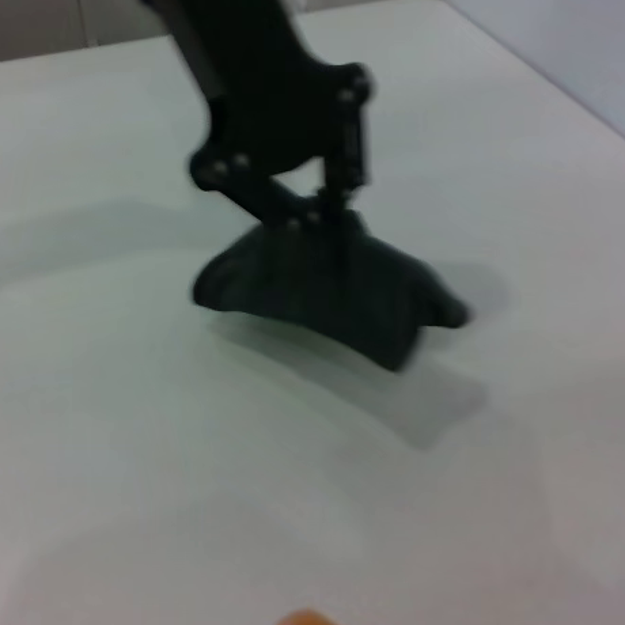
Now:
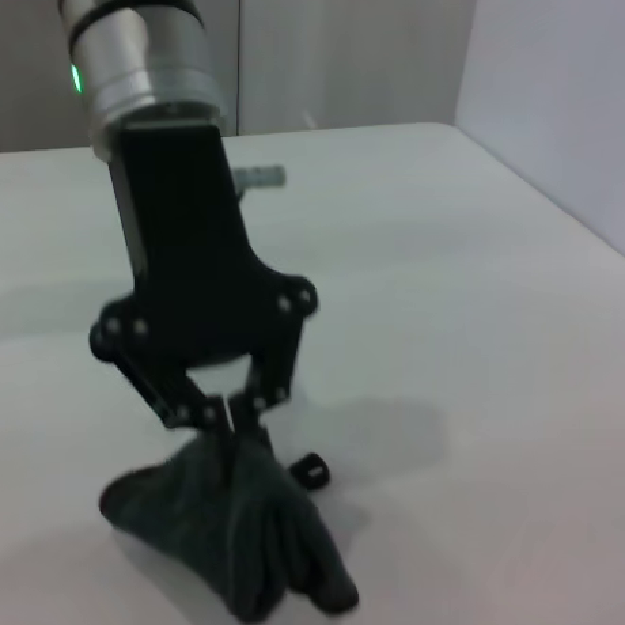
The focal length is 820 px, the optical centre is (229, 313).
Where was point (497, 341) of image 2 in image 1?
[484, 243]
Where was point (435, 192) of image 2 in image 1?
[421, 78]
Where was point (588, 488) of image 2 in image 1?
[576, 399]
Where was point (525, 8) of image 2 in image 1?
out of view
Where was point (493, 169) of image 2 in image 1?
[484, 46]
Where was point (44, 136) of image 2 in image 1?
[24, 37]
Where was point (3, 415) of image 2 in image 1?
out of view
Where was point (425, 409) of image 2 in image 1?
hidden
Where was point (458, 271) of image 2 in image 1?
[444, 167]
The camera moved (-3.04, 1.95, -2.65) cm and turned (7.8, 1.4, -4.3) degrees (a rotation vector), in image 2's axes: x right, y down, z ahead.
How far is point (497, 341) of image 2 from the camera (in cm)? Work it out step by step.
In image 1: (484, 243)
Lens distortion: small
Corrected for the turn = (484, 243) rotated by (-7.8, -1.4, 4.3) degrees = (462, 373)
Shift in x = 462 − 497 = -35 px
Pixels from centre = 462 − 229 = 233 px
Depth = (focal length × move right − pixels from centre × move ahead) ÷ shift = (820 × (-3.04) − 233 × (-2.65)) ÷ (-35) = (-2492.8 − (-617.45)) ÷ (-35) = -1875.35 ÷ (-35) = 53.6 cm
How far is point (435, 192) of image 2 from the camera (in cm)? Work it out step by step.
In image 1: (421, 78)
Lens distortion: small
Corrected for the turn = (421, 78) rotated by (-7.8, -1.4, 4.3) degrees = (407, 209)
Shift in x = 407 − 435 = -28 px
Pixels from centre = 407 − 229 = 178 px
Depth = (focal length × move right − pixels from centre × move ahead) ÷ shift = (820 × (-3.04) − 178 × (-2.65)) ÷ (-28) = (-2492.8 − (-471.7)) ÷ (-28) = -2021.1 ÷ (-28) = 72.2 cm
